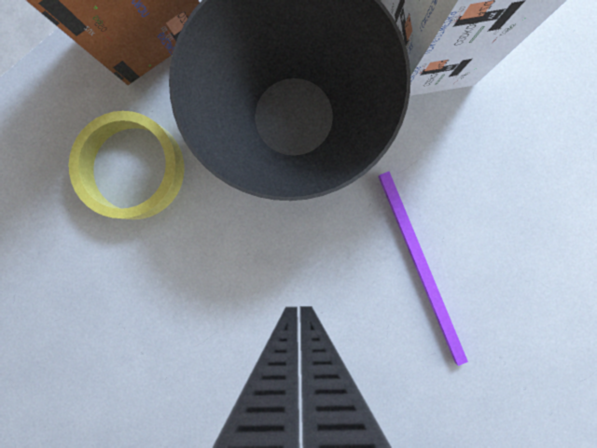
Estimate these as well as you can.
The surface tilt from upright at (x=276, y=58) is 32°.
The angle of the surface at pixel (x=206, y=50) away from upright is 27°.
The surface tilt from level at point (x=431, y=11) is 90°.
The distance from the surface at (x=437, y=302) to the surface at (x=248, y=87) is 24.7 cm.
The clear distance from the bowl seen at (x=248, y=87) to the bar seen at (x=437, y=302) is 4.6 cm.
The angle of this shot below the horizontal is 87°.
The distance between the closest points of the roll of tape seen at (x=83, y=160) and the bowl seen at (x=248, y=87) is 5.1 cm.
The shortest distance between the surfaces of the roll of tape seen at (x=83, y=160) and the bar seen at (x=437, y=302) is 17.6 cm.
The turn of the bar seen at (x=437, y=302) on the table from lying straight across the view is 68°.
